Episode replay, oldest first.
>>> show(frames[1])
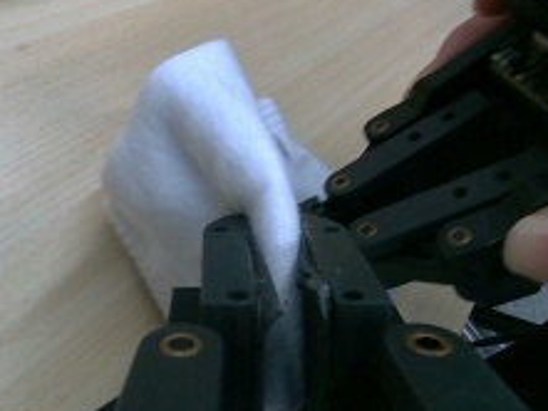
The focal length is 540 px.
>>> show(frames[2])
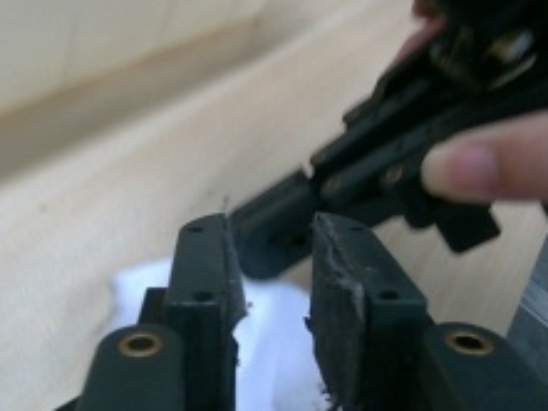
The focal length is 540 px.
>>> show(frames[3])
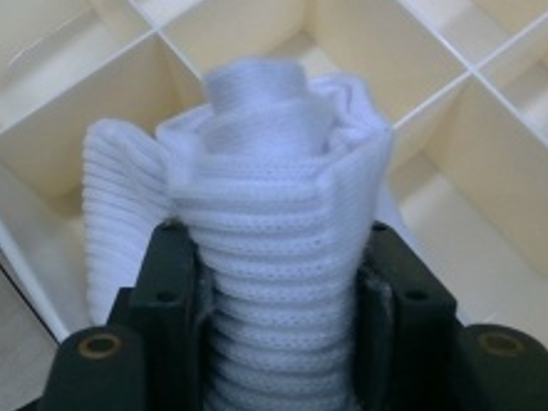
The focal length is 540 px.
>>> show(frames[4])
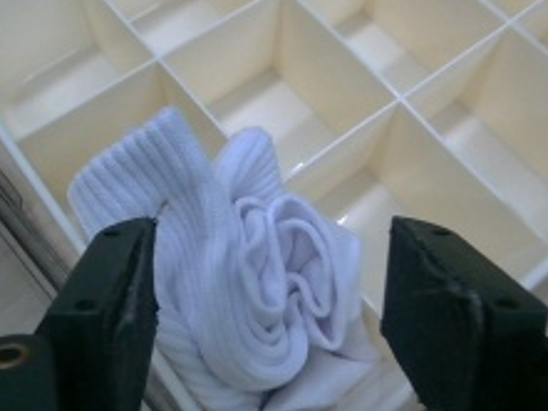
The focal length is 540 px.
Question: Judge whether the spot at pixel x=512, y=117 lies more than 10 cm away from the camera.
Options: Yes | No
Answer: Yes

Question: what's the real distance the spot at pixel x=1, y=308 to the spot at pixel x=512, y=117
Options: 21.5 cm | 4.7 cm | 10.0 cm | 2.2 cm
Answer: 21.5 cm

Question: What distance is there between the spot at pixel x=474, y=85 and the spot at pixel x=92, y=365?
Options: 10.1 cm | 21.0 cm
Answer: 21.0 cm

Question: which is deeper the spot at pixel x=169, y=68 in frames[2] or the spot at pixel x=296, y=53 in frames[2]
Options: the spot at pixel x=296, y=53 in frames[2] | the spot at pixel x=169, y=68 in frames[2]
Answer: the spot at pixel x=296, y=53 in frames[2]

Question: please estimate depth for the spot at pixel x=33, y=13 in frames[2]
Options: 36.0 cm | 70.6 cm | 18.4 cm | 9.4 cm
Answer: 18.4 cm

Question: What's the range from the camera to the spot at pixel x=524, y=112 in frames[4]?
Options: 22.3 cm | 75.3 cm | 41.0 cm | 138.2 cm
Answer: 22.3 cm

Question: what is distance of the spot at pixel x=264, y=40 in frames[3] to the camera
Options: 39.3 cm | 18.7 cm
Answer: 18.7 cm

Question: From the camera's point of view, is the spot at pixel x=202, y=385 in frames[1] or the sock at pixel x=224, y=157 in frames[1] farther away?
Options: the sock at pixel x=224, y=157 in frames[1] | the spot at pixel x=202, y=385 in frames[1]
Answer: the sock at pixel x=224, y=157 in frames[1]

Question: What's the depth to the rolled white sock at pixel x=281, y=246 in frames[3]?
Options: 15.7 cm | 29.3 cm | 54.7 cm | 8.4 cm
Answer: 8.4 cm

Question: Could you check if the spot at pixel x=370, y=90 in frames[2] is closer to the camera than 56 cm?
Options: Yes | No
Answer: Yes

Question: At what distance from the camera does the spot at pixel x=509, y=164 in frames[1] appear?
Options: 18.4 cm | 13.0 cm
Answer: 13.0 cm

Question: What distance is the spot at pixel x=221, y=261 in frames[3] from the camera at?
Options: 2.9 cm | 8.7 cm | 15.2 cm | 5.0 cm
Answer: 8.7 cm

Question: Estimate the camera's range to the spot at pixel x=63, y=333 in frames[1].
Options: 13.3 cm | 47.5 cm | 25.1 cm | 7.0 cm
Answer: 13.3 cm

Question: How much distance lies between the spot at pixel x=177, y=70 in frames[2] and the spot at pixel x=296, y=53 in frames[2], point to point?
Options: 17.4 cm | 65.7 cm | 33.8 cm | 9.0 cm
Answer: 9.0 cm

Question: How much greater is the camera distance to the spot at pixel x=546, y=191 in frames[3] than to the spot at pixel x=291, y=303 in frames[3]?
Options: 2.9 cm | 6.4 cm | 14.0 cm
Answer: 6.4 cm

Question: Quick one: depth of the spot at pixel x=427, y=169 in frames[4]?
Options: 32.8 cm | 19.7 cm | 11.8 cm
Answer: 19.7 cm

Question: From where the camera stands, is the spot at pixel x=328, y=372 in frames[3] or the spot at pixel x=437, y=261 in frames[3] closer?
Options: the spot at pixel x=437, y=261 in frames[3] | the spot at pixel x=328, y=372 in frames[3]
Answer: the spot at pixel x=328, y=372 in frames[3]

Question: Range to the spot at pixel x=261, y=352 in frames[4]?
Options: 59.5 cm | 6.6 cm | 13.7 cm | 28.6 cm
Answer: 13.7 cm

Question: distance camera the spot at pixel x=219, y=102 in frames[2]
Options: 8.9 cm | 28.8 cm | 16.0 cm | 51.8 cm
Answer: 28.8 cm

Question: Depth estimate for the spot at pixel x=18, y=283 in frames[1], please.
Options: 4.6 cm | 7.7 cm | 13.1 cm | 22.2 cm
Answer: 13.1 cm

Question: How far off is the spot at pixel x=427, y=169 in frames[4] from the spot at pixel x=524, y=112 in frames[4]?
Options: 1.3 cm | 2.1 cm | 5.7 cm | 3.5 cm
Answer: 5.7 cm

